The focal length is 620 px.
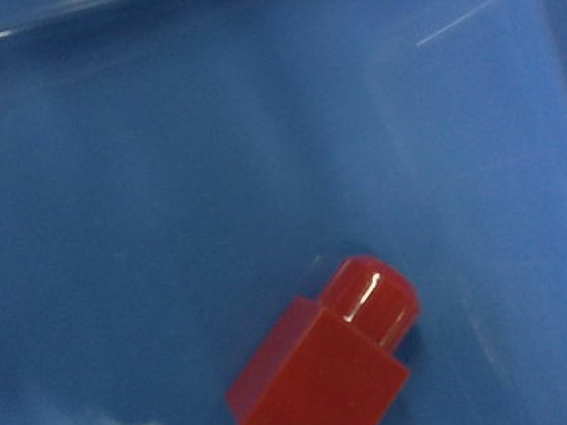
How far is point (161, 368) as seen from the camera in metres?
0.178

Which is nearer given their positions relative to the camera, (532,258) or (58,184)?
(58,184)

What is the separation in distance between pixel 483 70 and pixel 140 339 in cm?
13.7

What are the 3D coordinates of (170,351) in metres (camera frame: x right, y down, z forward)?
(-0.033, 0.041, 0.179)

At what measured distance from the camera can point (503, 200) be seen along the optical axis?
0.664ft

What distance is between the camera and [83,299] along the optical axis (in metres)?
0.175

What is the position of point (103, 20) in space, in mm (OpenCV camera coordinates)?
(-50, -54, 176)

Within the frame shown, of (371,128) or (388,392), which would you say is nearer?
(388,392)

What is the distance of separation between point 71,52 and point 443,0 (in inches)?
4.55

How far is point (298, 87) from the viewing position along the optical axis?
0.190 meters

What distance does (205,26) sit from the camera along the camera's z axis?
0.185 meters

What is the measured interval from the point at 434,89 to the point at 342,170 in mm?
41

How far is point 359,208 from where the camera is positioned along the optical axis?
0.193m

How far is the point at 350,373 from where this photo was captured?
16.1 cm

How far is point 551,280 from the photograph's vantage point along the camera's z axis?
0.204m

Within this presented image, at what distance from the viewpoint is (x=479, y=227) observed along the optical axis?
0.658 ft

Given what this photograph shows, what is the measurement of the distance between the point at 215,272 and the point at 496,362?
96mm

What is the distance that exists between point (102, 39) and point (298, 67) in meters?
0.057

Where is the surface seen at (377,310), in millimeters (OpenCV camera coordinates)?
(25, 26, 166)

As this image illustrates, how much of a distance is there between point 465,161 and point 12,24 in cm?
13.9

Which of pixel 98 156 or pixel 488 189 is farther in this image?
pixel 488 189
